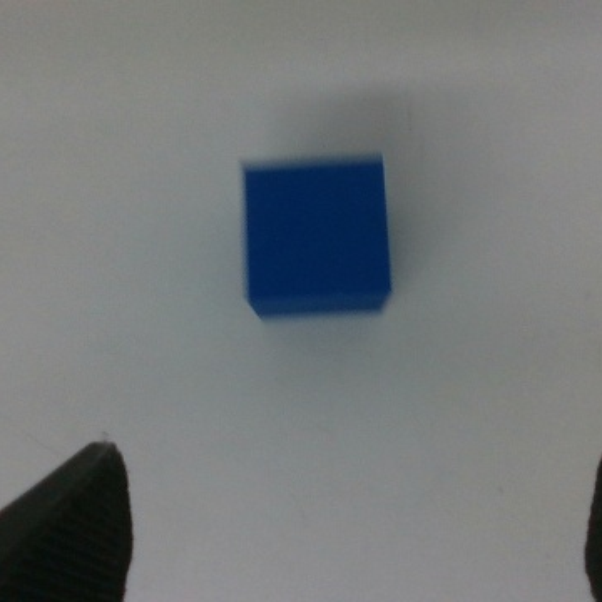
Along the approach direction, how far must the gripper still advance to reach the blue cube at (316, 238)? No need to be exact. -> Estimated 5 inches.
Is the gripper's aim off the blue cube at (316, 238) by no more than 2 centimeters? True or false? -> True.
